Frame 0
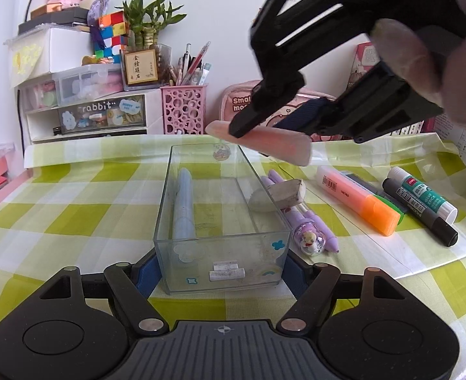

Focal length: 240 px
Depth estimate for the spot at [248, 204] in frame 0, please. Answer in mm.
About 225 millimeters
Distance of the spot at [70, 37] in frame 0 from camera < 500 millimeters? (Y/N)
Y
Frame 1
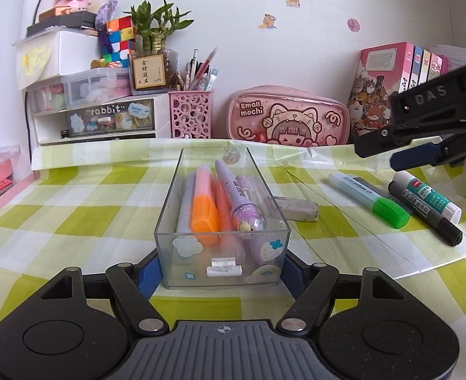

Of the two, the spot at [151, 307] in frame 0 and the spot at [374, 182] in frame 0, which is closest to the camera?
The spot at [151, 307] in frame 0
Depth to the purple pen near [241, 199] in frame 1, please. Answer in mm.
About 177 millimeters
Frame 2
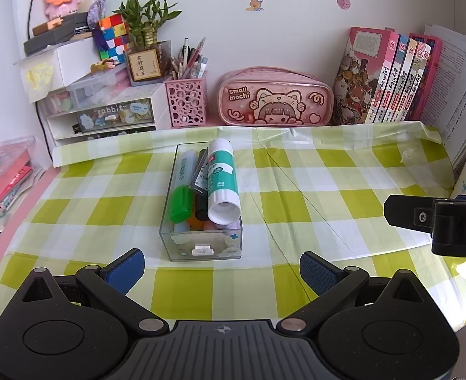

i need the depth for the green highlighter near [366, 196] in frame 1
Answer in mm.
About 237 millimeters
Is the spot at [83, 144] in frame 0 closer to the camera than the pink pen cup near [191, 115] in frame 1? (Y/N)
Y
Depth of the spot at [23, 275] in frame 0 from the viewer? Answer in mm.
About 124 millimeters
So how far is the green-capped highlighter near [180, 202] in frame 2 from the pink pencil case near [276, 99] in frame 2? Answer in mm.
About 284 millimeters
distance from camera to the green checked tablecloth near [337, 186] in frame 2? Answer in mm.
About 317 millimeters
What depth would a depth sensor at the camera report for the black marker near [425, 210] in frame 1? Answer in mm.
About 207 millimeters
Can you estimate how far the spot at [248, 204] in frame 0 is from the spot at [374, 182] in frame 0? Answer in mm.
About 197 millimeters
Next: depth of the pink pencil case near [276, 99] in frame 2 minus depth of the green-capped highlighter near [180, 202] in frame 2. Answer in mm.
About 175 millimeters
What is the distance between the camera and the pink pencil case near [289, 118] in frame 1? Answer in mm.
About 384 millimeters
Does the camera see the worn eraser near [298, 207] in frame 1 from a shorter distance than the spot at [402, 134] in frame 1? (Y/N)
N
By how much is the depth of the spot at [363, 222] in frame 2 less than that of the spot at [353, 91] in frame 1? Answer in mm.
173 millimeters
